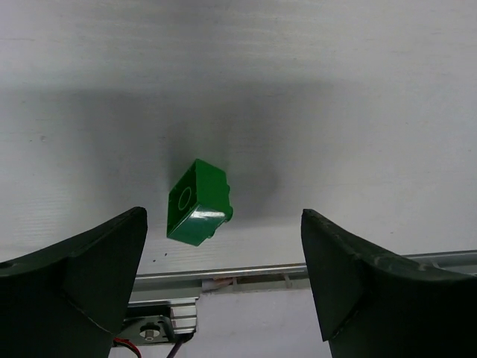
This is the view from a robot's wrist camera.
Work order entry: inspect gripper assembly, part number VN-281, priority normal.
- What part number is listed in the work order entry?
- The part number listed is VN-281.
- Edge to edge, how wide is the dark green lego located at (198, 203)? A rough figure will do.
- 44 mm
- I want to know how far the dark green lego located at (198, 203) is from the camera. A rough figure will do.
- 134 mm
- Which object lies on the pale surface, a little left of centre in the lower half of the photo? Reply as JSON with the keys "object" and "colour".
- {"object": "block", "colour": "green"}
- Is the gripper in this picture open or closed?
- It is open.
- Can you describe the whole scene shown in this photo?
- A small green block sits on a plain, pale grey surface, with soft shadows around it. Two dark gripper fingers reach in from the lower left and lower right corners. Along the bottom, past the edge of the surface, there is a metallic strip and, at the lower left, a small mechanical part with wires.
